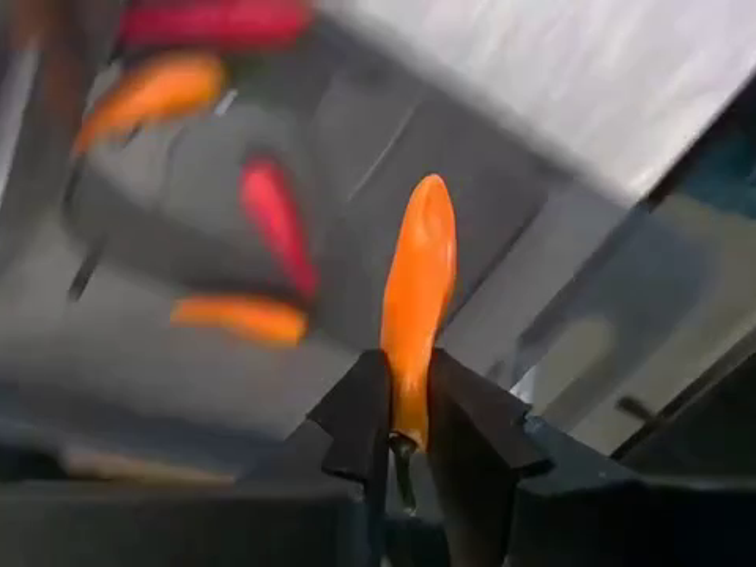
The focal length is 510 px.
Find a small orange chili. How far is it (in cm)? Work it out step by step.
Pixel: (177, 84)
Edges: (85, 118), (222, 66)
Size in pixels = √((222 − 85)² + (118 − 66)²) = 147 px
True size ≈ 5.0 cm
Distance from the camera = focal length × true size / size in pixels = 510 × 5.0 / 147 = 17.3 cm
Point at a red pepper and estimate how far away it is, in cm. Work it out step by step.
Pixel: (232, 30)
Edges: (122, 24), (309, 24)
Size in pixels = 309 − 122 = 187 px
True size ≈ 6.0 cm
Distance from the camera = focal length × true size / size in pixels = 510 × 6.0 / 187 = 16.4 cm
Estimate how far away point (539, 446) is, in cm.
6.5
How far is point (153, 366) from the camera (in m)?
0.239
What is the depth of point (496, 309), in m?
0.258
